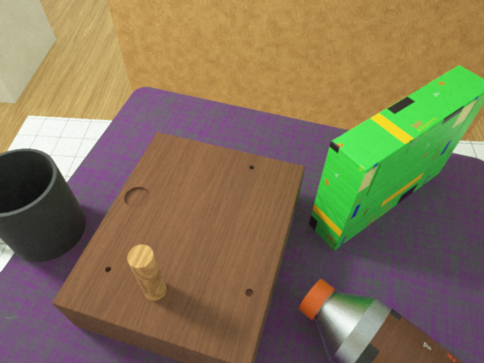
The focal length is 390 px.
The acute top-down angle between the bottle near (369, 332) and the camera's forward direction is 48°.
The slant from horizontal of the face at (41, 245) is 90°.
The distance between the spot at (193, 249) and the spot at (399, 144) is 17.4cm.
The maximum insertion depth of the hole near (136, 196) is 0.3cm.
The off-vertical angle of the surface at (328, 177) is 0°.
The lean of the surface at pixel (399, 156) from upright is 0°.
